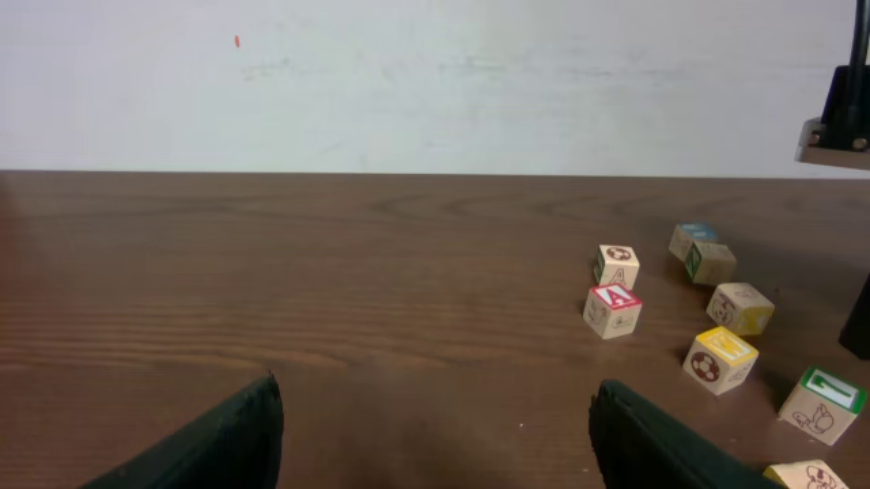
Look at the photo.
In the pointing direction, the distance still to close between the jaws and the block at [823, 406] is 13 centimetres.
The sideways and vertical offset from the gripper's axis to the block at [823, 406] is 24 centimetres to the right and 13 centimetres down.
